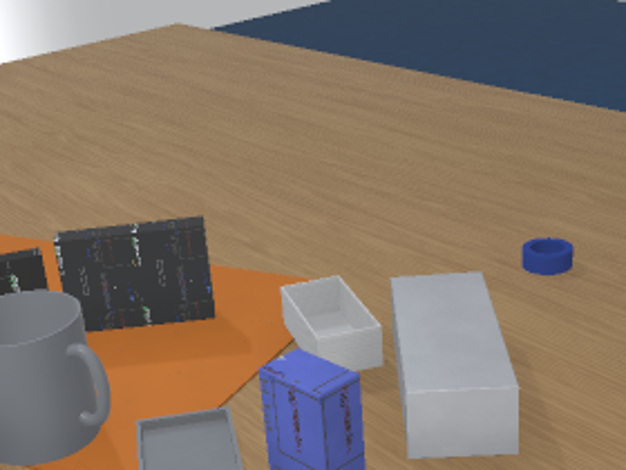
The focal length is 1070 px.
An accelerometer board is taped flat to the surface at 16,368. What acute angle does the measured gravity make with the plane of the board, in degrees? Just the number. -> 0
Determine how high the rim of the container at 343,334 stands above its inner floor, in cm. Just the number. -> 4
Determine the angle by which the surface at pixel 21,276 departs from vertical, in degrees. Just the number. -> 0
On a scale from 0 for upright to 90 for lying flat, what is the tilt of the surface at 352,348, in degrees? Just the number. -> 0
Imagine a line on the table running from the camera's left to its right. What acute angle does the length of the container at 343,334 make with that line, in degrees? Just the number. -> 73
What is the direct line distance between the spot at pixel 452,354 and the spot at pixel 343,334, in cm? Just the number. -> 11
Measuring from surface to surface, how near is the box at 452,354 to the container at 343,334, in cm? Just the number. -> 1
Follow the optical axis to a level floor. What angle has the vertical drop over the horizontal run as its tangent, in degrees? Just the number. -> 22
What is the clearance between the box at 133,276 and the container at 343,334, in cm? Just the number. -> 7
